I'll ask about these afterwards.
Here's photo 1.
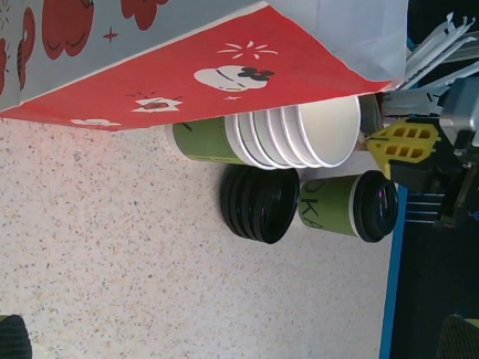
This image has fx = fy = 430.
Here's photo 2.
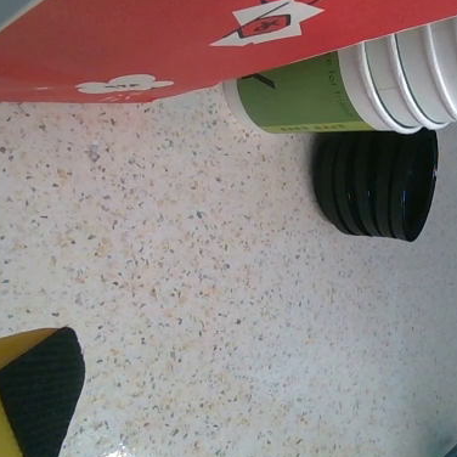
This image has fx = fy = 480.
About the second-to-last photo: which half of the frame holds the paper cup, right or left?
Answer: Right.
